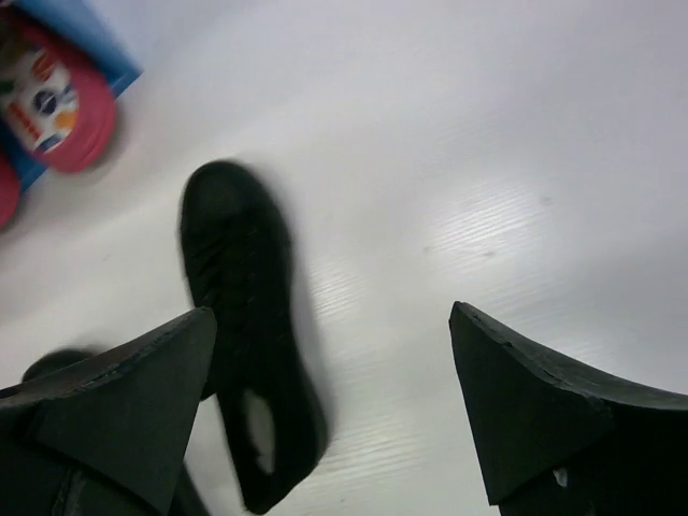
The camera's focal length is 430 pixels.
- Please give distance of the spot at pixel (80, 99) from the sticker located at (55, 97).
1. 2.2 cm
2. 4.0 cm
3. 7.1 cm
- 1.
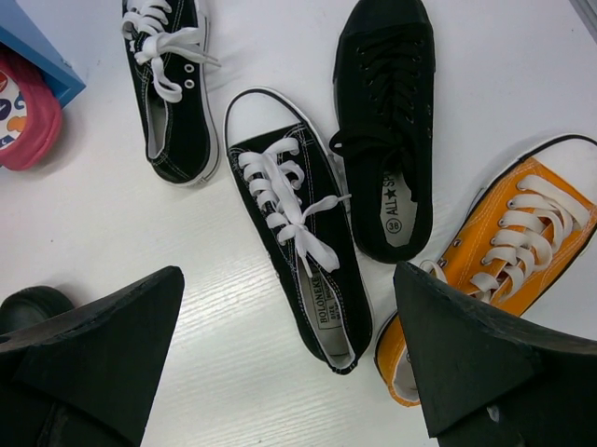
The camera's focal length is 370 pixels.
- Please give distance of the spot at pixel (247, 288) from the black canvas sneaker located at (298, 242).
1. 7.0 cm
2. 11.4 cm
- 2.
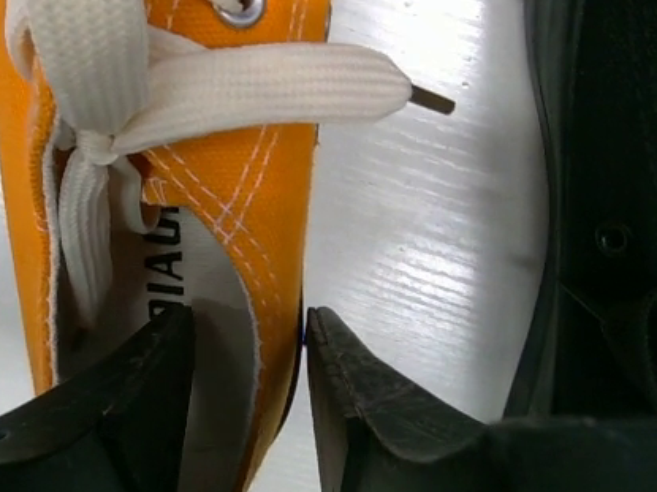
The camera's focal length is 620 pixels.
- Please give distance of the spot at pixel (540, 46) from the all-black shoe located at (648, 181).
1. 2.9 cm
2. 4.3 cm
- 2.
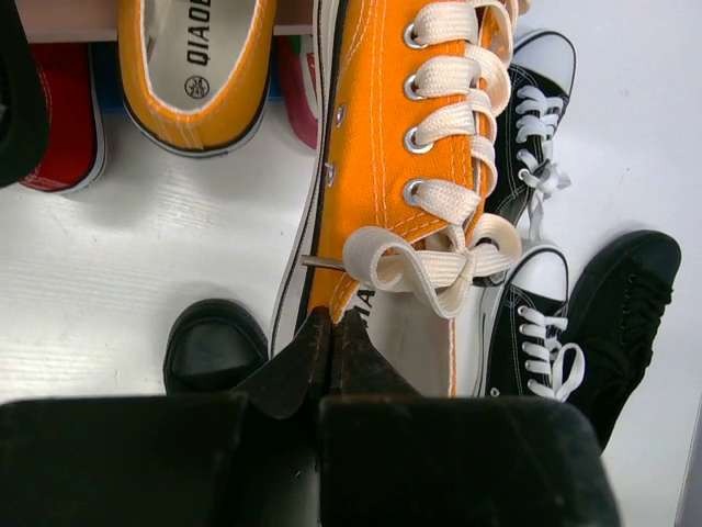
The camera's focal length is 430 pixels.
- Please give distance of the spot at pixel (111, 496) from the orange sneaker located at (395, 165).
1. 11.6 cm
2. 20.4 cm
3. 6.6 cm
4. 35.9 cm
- 1.
